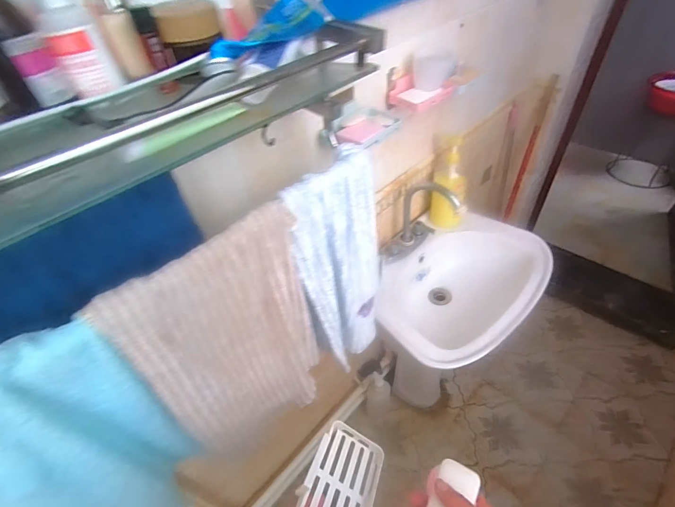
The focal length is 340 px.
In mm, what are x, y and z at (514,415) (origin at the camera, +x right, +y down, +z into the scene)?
(682, 623, 1325)

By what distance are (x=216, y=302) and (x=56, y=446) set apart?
0.196 m

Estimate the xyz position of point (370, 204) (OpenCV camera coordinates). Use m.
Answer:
(0.049, -0.073, 0.507)

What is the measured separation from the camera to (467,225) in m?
0.954

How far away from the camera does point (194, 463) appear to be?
0.736 m

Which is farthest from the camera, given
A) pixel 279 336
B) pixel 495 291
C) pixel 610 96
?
pixel 610 96

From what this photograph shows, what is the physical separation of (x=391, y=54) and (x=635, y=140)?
2098mm

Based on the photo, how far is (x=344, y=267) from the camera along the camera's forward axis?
1.721 ft

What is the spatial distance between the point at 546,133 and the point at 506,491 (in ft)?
4.085

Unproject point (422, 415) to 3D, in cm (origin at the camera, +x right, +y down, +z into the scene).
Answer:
(31.8, 60.7, 128.7)

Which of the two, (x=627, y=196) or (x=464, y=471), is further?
(x=627, y=196)

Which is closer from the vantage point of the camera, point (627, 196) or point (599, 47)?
point (599, 47)

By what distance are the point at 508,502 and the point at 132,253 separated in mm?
1371

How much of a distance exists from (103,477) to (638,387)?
1656 mm

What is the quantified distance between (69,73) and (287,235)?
0.833 feet

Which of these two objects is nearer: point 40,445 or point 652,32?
point 40,445

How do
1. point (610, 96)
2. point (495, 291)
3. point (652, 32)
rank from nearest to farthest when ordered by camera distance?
point (495, 291)
point (652, 32)
point (610, 96)

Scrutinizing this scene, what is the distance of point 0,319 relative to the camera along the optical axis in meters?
0.324

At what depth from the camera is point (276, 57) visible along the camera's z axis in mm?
340

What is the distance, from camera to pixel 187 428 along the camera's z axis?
0.438 meters

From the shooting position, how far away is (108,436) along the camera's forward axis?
38.6cm

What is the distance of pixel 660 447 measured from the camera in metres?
1.101

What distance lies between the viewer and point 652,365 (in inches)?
50.88
